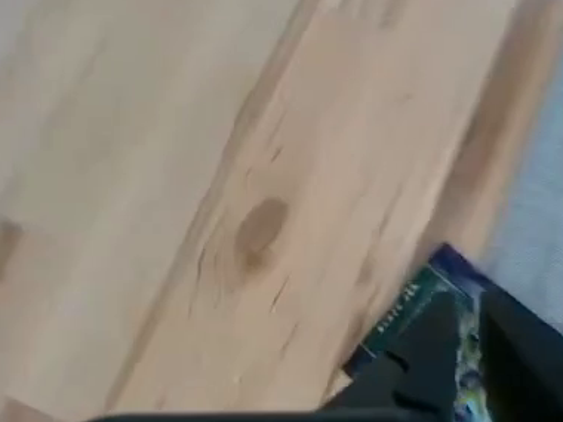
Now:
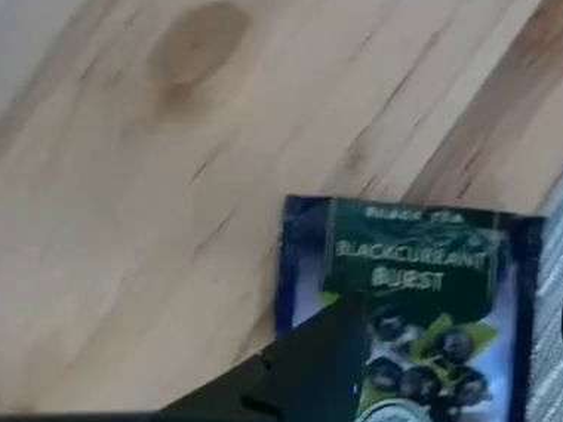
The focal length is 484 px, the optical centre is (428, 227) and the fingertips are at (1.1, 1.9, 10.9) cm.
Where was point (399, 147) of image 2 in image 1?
[392, 258]
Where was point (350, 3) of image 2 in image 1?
[343, 180]
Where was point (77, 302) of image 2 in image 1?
[220, 391]
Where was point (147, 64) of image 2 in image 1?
[233, 246]
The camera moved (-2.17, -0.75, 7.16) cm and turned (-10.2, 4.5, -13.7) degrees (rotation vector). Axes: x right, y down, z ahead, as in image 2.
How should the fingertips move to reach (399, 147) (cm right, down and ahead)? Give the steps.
Same point in image 1: (392, 258)
Lens distortion: small
Without the rotation = (392, 258) rotated by (10.2, -4.5, 13.7) degrees = (357, 158)
Shift in x = 357 − 399 = -42 px
Pixels from centre = 357 − 428 = -71 px
Depth = (focal length × move right − pixels from centre × move ahead) / shift = (484 × (-2.17) − (-71) × 7.16) / (-42) = (-1050.28 − (-508.36)) / (-42) = -541.92 / (-42) = 12.9 cm
Right of the camera = (x − centre x) × depth / focal length = (399 − 428) × 12.9 / 484 = -0.8 cm
Down from the camera = (y − centre y) × depth / focal length = (147 − 227) × 12.9 / 484 = -2.1 cm
Offset = (right, down, depth) − fingertips = (-0.8, -2.1, 12.9) − (1.1, 1.9, 10.9) = (-1.9, -4.0, 2.0) cm
Is that point where the fingertips would close? no
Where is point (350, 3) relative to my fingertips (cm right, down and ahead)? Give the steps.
Same point in image 1: (343, 180)
Lens distortion: small
Without the rotation = (343, 180) rotated by (10.2, -4.5, 13.7) degrees = (324, 65)
Shift in y = 65 − 3 = 62 px
Pixels from centre = 65 − 227 = -162 px
Depth = (focal length × move down − pixels from centre × move ahead) / shift = (484 × (-0.75) − (-162) × 7.16) / 62 = (-363 − (-1159.92)) / 62 = 796.92 / 62 = 12.9 cm
Right of the camera = (x − centre x) × depth / focal length = (350 − 428) × 12.9 / 484 = -2.1 cm
Down from the camera = (y − centre y) × depth / focal length = (3 − 227) × 12.9 / 484 = -6.0 cm
Offset = (right, down, depth) − fingertips = (-2.1, -6.0, 12.9) − (1.1, 1.9, 10.9) = (-3.2, -7.9, 2.0) cm
Is that point where the fingertips would close? no
